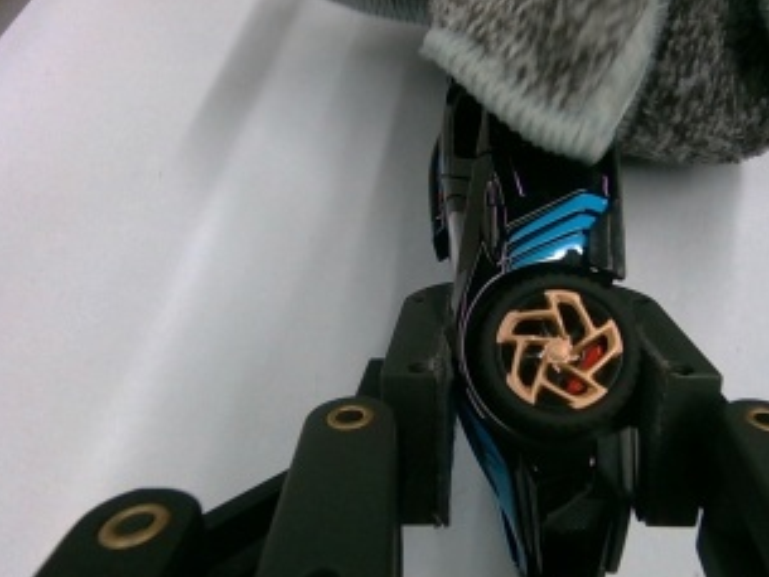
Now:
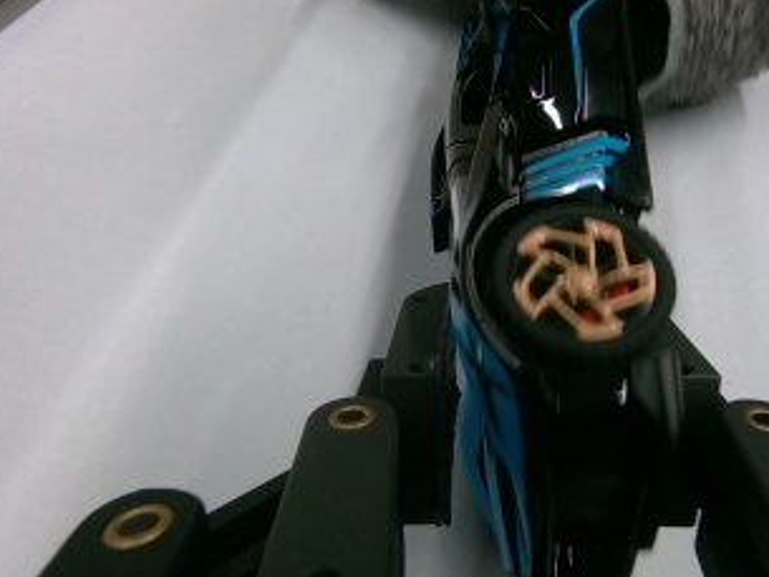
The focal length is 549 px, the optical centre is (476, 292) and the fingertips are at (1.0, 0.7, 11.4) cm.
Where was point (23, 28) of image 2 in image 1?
out of view
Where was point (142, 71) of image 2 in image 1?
[120, 110]
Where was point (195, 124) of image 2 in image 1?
[178, 169]
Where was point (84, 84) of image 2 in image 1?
[63, 130]
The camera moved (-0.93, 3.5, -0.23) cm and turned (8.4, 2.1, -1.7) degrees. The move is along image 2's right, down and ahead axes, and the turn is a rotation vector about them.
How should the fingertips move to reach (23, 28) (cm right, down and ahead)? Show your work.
Match in image 1: out of view, so can't triangulate
Estimated depth: about 17.5 cm
Right of the camera: about -14.6 cm
Down from the camera: about -8.5 cm
Offset = (right, down, depth) - fingertips = (-14.6, -8.5, 17.5) - (1.0, 0.7, 11.4) = (-15.6, -9.2, 6.1) cm
Between the fingers? no
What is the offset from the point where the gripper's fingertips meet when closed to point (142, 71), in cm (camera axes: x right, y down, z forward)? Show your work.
Match in image 1: (120, 110)
Lens distortion: small
Without the rotation = (120, 110) rotated by (-8.4, -2.1, 1.7) degrees = (110, 182)
Disparity in y = 182 - 71 = 111 px
Pixels from centre = 182 - 292 = -110 px
Depth = (focal length * move down - pixels from centre * move ahead) / disparity = (549 * 3.5 - (-110) * (-0.23)) / 111 = (1921.5 - 25.3) / 111 = 1896.2 / 111 = 17.1 cm
Right of the camera: about -10.6 cm
Down from the camera: about -6.9 cm
Offset = (right, down, depth) - fingertips = (-10.6, -6.9, 17.1) - (1.0, 0.7, 11.4) = (-11.6, -7.6, 5.7) cm
Between the fingers? no
